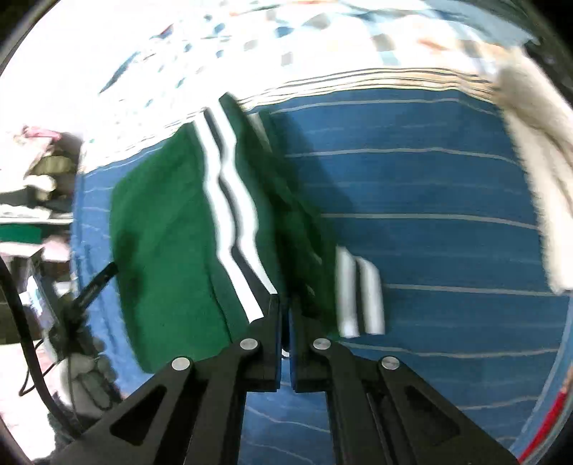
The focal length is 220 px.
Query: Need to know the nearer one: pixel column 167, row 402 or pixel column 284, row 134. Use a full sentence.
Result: In this photo, of pixel column 167, row 402 and pixel column 284, row 134, the one closer to the camera is pixel column 167, row 402.
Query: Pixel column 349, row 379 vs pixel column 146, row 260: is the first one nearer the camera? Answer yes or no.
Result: yes
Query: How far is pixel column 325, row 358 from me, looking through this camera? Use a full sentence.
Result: Measured from the camera, pixel column 325, row 358 is 66 millimetres away.
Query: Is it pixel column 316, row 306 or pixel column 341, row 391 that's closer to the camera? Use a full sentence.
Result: Between pixel column 316, row 306 and pixel column 341, row 391, the one more in the foreground is pixel column 341, row 391.
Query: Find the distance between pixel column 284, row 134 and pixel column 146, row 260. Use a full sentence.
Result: distance from pixel column 284, row 134 to pixel column 146, row 260 is roughly 188 millimetres
